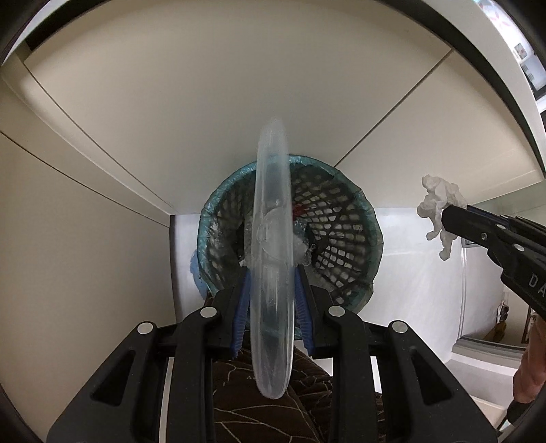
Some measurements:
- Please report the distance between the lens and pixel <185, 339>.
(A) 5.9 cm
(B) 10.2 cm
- A
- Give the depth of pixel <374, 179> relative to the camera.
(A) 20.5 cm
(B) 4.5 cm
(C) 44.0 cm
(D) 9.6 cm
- C
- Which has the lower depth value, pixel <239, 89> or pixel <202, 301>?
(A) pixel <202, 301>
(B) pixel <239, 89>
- B
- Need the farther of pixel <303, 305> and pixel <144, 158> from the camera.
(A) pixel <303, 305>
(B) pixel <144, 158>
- B
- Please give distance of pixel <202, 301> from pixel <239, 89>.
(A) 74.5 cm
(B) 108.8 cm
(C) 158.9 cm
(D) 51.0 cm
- A
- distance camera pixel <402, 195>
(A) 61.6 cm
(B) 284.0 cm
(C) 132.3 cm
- A
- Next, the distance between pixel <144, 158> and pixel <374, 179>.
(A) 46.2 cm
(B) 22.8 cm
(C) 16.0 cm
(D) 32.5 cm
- A
